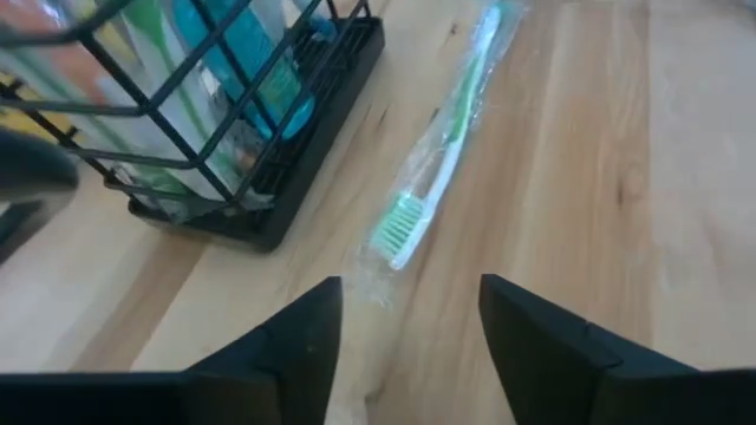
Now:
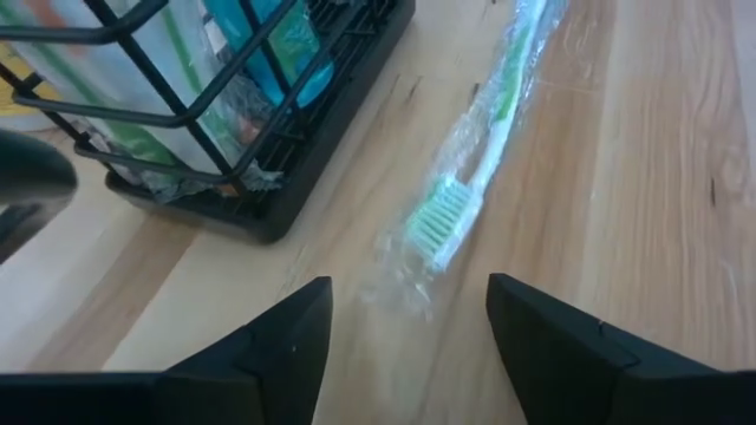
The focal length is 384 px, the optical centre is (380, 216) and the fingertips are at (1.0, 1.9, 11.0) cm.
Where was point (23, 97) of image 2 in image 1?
[63, 146]
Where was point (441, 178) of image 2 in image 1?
[400, 194]
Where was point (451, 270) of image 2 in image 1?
[408, 269]
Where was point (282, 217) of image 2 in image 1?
[276, 231]
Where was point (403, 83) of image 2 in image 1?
[375, 109]
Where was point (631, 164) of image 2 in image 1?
[558, 175]
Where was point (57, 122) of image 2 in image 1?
[92, 164]
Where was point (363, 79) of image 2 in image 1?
[339, 110]
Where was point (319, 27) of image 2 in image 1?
[302, 64]
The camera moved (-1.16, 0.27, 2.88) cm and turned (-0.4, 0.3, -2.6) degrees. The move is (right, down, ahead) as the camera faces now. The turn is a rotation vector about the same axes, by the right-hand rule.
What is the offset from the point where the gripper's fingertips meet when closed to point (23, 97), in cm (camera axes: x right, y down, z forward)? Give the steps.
In image 1: (63, 146)
Lens distortion: small
Corrected for the turn = (63, 146) rotated by (0.4, -0.3, 2.6) degrees = (63, 128)
Parallax in x = 63 − 23 = 40 px
Pixels from centre = 63 − 380 = -317 px
Depth = (focal length × move right − pixels from centre × move ahead) / parallax = (384 × (-1.16) − (-317) × 2.88) / 40 = (-445.44 − (-912.96)) / 40 = 467.52 / 40 = 11.7 cm
Right of the camera = (x − centre x) × depth / focal length = (23 − 380) × 11.7 / 384 = -10.9 cm
Down from the camera = (y − centre y) × depth / focal length = (97 − 216) × 11.7 / 384 = -3.6 cm
From the fingertips = (right, down, depth) − fingertips = (-10.9, -3.6, 11.7) − (1.0, 1.9, 11.0) = (-11.9, -5.5, 0.7) cm
Would closing now pinch that exact spot? no
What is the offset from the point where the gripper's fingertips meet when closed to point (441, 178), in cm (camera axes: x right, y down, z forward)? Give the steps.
In image 1: (400, 194)
Lens distortion: small
Corrected for the turn = (400, 194) rotated by (0.4, -0.3, 2.6) degrees = (399, 192)
Parallax in x = 399 − 441 = -42 px
Pixels from centre = 399 − 380 = 19 px
Depth = (focal length × move right − pixels from centre × move ahead) / parallax = (384 × (-1.16) − 19 × 2.88) / (-42) = (-445.44 − 54.72) / (-42) = -500.16 / (-42) = 11.9 cm
Right of the camera = (x − centre x) × depth / focal length = (441 − 380) × 11.9 / 384 = 1.9 cm
Down from the camera = (y − centre y) × depth / focal length = (178 − 216) × 11.9 / 384 = -1.2 cm
From the fingertips = (right, down, depth) − fingertips = (1.9, -1.2, 11.9) − (1.0, 1.9, 11.0) = (0.9, -3.1, 0.9) cm
Would closing now pinch that exact spot? no
